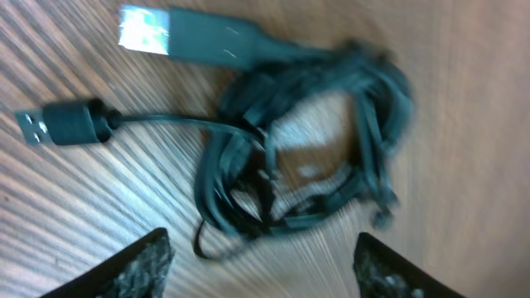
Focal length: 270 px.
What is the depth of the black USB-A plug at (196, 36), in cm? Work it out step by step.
Physical span ≈ 6.3 cm
Endpoints: (121, 24), (310, 56)
Span in pixels = sqrt((310 - 121)^2 + (56 - 24)^2) = 192 px
Depth = focal length * physical span / span in pixels = 270 * 6.3 / 192 = 8.9 cm
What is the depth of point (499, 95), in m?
0.144
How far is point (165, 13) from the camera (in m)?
0.081
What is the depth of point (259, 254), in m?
0.178
